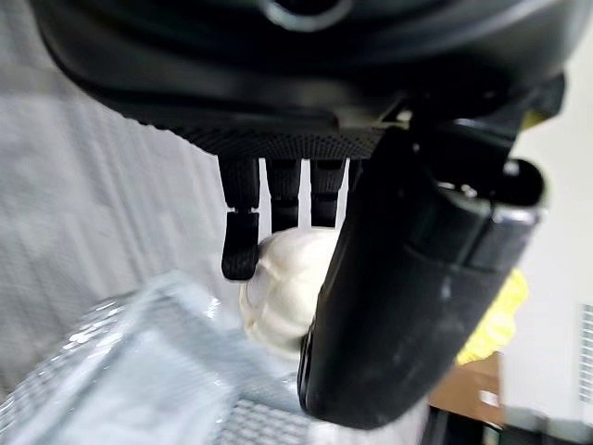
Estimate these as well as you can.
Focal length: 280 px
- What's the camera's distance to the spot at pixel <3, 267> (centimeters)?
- 49.9 cm from the camera.
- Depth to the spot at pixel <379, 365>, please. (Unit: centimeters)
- The spot at pixel <379, 365> sits about 6.3 cm away.
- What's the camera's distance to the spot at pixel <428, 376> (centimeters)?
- Around 6.4 cm.
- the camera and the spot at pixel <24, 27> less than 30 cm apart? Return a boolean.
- false
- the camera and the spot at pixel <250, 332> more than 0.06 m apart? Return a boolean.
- true
